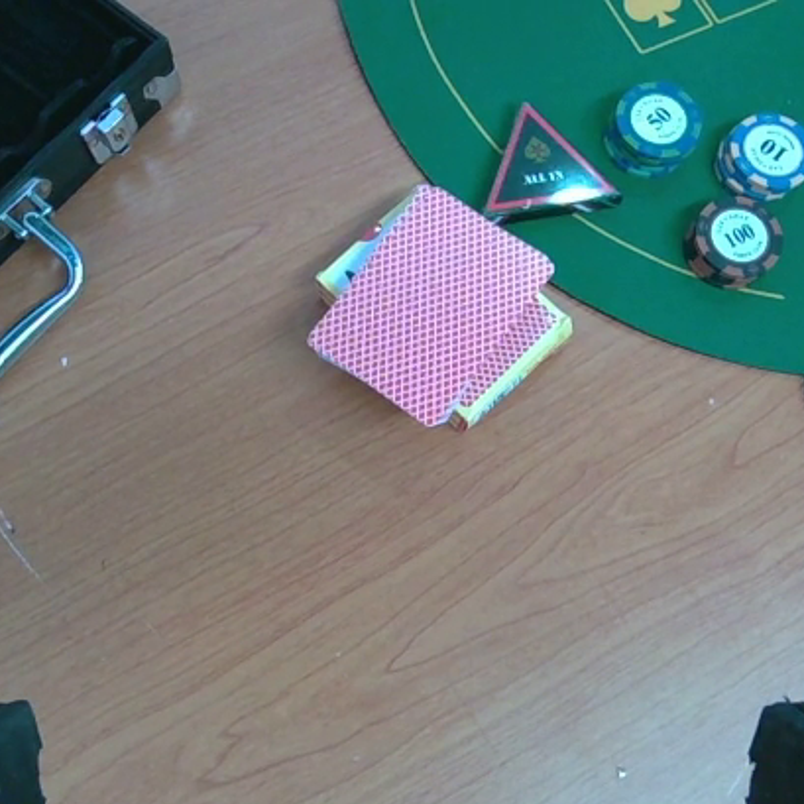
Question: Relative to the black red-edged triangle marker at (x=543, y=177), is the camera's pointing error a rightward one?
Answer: no

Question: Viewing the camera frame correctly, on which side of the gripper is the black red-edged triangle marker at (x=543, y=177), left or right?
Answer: right

